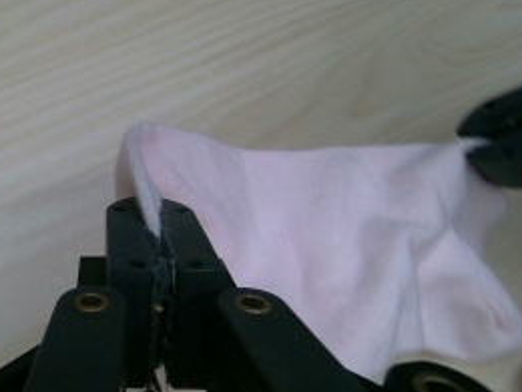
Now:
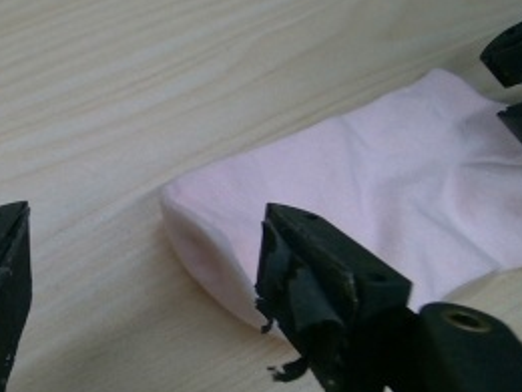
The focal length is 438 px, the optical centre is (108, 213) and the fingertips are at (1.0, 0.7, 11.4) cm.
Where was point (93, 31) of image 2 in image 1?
[53, 103]
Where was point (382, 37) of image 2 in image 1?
[347, 112]
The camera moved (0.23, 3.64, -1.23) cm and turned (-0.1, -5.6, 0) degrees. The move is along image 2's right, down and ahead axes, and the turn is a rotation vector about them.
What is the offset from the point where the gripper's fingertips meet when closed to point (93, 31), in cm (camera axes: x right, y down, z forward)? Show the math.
Same point in image 1: (53, 103)
Lens distortion: small
With the camera's turn undone = (53, 103) rotated by (0.1, 5.6, 0) degrees = (96, 103)
Shift in y = 103 - 31 = 72 px
Pixels from centre = 103 - 213 = -110 px
Depth = (focal length * move down - pixels from centre * move ahead) / shift = (438 * 3.64 - (-110) * (-1.23)) / 72 = (1594.32 - 135.3) / 72 = 1459.02 / 72 = 20.3 cm
Right of the camera = (x - centre x) * depth / focal length = (93 - 108) * 20.3 / 438 = -0.7 cm
Down from the camera = (y - centre y) * depth / focal length = (31 - 213) * 20.3 / 438 = -8.4 cm
From the fingertips = (right, down, depth) - fingertips = (-0.7, -8.4, 20.3) - (1.0, 0.7, 11.4) = (-1.7, -9.1, 8.9) cm
Between the fingers? no
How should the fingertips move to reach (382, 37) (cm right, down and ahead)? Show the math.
Same point in image 1: (347, 112)
Lens distortion: small
With the camera's turn undone = (347, 112) rotated by (0.1, 5.6, 0) degrees = (406, 105)
Shift in y = 105 - 37 = 68 px
Pixels from centre = 105 - 213 = -108 px
Depth = (focal length * move down - pixels from centre * move ahead) / shift = (438 * 3.64 - (-108) * (-1.23)) / 68 = (1594.32 - 132.84) / 68 = 1461.48 / 68 = 21.5 cm
Right of the camera ~ 13.6 cm
Down from the camera ~ -8.8 cm
From the fingertips = (right, down, depth) - fingertips = (13.6, -8.8, 21.5) - (1.0, 0.7, 11.4) = (12.6, -9.5, 10.1) cm
Between the fingers? no
